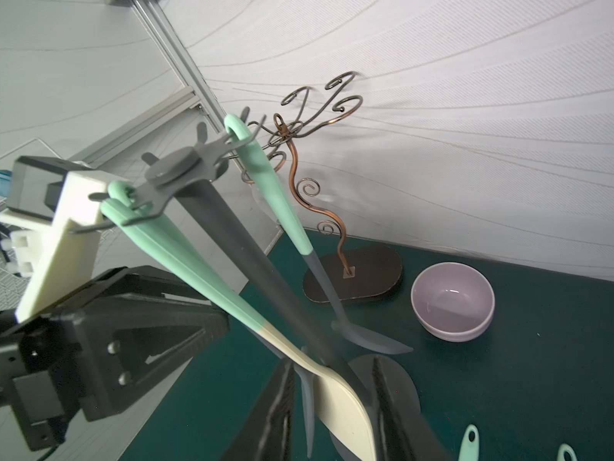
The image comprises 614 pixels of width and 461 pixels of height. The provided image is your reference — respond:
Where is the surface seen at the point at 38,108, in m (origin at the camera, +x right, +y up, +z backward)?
(-0.408, 0.175, -0.429)

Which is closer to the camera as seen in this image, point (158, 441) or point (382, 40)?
point (382, 40)

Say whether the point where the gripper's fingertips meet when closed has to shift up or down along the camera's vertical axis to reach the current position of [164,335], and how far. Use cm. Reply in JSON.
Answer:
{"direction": "down", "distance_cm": 1.9}

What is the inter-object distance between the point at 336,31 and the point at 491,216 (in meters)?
0.368

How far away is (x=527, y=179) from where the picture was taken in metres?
0.348

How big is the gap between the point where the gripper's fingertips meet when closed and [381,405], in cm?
2.9

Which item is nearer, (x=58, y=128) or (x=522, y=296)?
(x=522, y=296)

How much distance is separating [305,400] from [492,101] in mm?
398

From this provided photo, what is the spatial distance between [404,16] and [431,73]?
0.074m

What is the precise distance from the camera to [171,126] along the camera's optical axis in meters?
0.561

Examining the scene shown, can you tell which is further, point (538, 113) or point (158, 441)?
point (158, 441)

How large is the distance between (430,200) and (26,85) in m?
0.667

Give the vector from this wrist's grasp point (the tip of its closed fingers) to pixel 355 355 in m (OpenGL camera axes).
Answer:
(0.078, -0.153, -0.350)

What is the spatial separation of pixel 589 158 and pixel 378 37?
0.301 metres

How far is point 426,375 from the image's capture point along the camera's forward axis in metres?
0.381

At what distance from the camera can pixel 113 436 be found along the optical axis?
555 mm

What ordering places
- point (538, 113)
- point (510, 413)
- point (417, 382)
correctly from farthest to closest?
point (417, 382) → point (510, 413) → point (538, 113)

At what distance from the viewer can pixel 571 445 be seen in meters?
0.273

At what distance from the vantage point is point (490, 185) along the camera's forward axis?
386 mm

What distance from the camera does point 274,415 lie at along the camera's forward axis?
6.8 centimetres

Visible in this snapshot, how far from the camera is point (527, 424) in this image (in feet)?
0.982

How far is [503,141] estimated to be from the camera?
13.18 inches

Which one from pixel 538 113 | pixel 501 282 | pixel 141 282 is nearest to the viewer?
pixel 141 282

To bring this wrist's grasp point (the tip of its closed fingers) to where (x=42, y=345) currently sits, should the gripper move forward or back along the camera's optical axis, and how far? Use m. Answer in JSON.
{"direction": "forward", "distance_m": 0.071}

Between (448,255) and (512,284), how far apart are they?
116 millimetres

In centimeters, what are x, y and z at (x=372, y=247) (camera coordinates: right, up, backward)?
(15.2, -3.6, -58.2)

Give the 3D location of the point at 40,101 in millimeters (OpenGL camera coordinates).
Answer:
(-406, 184, -428)
